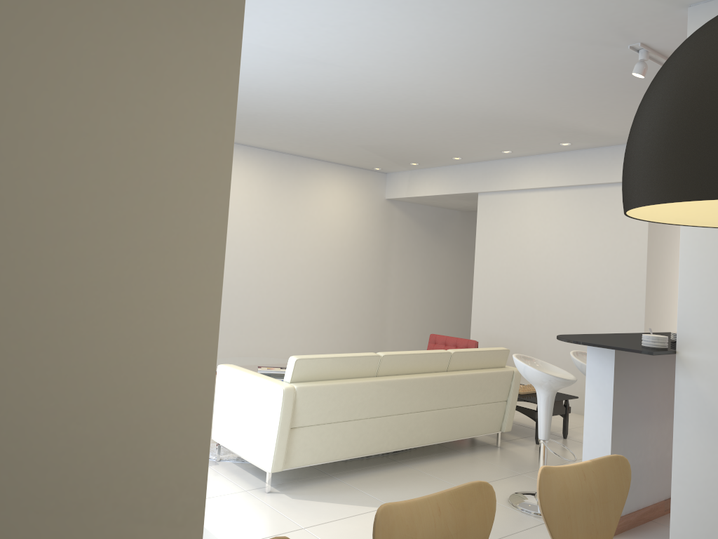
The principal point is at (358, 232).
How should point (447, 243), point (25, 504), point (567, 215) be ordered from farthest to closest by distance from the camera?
point (447, 243) → point (567, 215) → point (25, 504)

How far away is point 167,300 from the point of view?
2036 millimetres

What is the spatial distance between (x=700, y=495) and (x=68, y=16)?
12.1 feet

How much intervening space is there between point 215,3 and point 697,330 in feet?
9.76

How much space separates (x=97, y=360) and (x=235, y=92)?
3.29 feet

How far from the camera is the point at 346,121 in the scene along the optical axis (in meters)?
6.95

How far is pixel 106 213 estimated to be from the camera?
1916 mm

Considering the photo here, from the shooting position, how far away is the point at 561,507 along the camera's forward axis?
7.22 ft

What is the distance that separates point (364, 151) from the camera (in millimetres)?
8684

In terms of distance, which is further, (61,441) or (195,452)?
(195,452)

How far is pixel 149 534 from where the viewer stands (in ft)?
6.55

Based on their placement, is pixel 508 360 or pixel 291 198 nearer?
pixel 508 360

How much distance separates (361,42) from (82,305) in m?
3.21

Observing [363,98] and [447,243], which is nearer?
[363,98]

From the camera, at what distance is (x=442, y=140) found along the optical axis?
24.9 feet

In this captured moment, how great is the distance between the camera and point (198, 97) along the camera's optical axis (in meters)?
2.11

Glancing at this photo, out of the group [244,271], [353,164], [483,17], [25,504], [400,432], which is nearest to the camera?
[25,504]

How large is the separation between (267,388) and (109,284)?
8.22 ft

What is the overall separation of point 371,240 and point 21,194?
851 cm

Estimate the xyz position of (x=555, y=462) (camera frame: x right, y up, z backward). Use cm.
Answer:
(170, -198, -536)

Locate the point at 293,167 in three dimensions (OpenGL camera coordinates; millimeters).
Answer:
(-977, 974, -9250)

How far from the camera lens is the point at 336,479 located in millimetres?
4557

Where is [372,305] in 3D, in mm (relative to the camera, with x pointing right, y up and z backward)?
(225, -1196, -10201)
